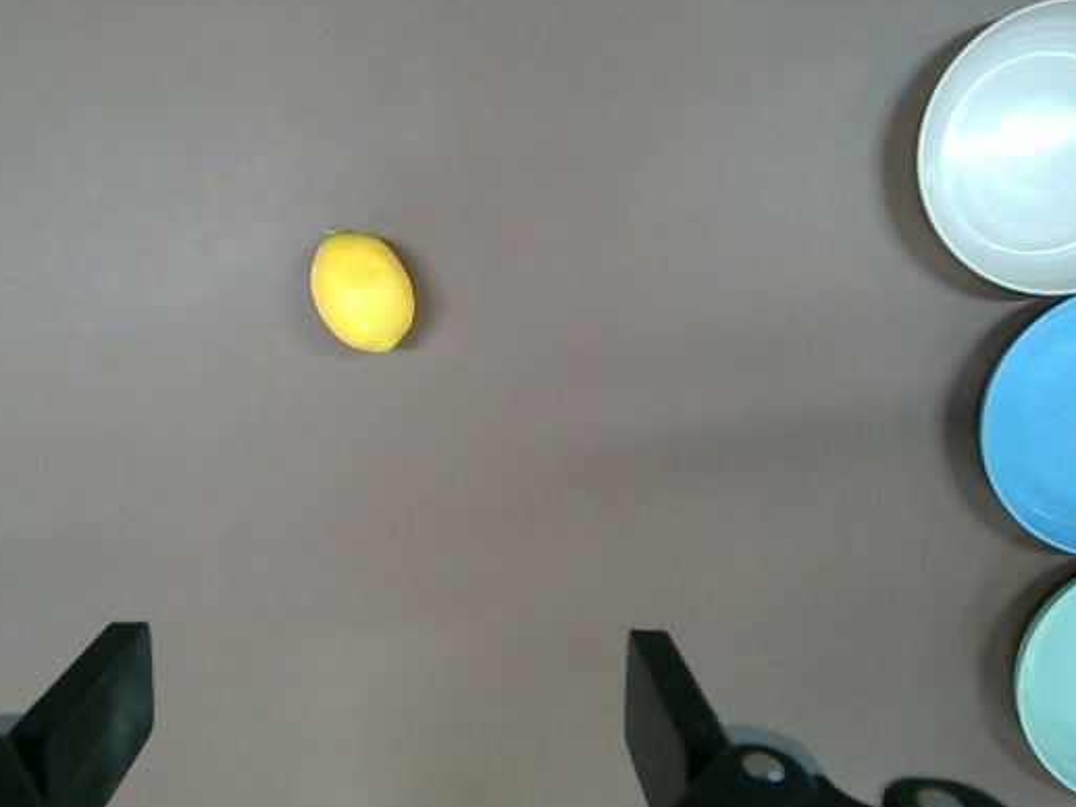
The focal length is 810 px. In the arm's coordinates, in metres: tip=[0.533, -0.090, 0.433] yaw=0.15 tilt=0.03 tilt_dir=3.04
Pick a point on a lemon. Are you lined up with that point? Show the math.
Lemon: at (359, 277)
Going straight down, the gripper lands at: (447, 403)
Error right in the picture ≈ -0.056 m
Error up in the picture ≈ 0.090 m
Picture right, in the arm's axes = (cos(yaw), sin(yaw)) = (cos(0.15), sin(0.15)) = (0.989, 0.149)
Picture up, in the arm's axes = (-sin(yaw), cos(yaw)) = (-0.149, 0.989)
Move = error right * picture right + error up * picture up = -0.056 * (0.989, 0.149) + 0.090 * (-0.149, 0.989) = (-0.069, 0.081) m
New position = tip + move = (0.533, -0.090) + (-0.069, 0.081) = (0.464, -0.009) m
Distance to move = sqrt((-0.069)^2 + 0.081^2) = 0.106 m
Lined up (within 0.02 m)? 0.106 >= 0.02, so no
